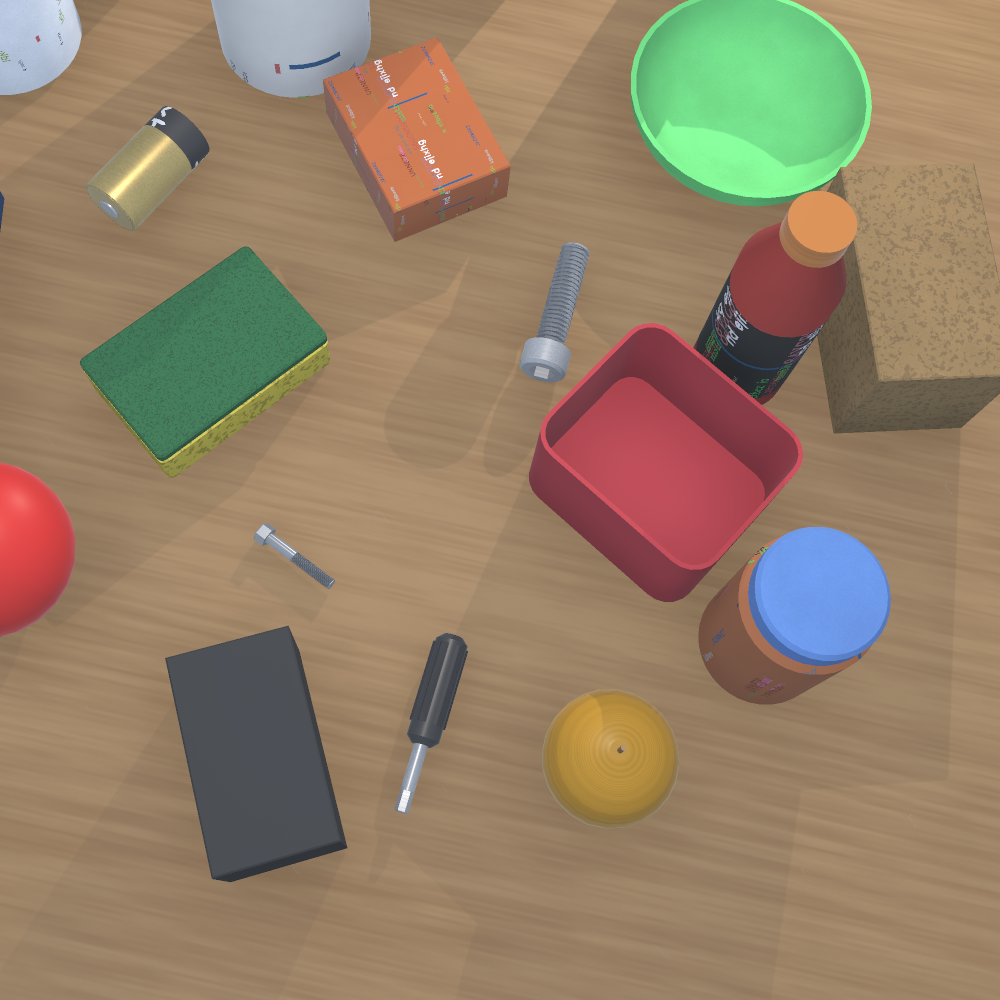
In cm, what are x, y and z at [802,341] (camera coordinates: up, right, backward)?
(7.5, 14.3, -59.3)

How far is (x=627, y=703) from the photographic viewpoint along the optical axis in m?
0.565

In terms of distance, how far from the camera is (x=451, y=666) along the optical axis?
1.965 ft

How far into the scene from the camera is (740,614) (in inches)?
21.38

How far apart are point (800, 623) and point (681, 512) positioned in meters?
0.134

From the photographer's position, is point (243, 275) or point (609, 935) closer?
point (609, 935)

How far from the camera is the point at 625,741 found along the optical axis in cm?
55.2

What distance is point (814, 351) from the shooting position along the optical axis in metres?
0.682

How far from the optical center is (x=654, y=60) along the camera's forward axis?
70.6 cm

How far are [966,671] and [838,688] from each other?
67mm

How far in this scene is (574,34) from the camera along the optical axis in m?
0.736

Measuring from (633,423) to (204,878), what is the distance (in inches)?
12.11

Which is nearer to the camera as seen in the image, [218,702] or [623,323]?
[218,702]

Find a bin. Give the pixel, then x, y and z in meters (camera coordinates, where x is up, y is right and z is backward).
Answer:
(661, 460), at (0.021, 0.084, -0.653)

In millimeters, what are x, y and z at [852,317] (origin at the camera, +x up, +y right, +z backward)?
(92, 177, -631)

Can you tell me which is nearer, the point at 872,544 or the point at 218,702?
the point at 218,702

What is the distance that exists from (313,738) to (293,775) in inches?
0.69

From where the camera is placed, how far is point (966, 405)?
2.102ft
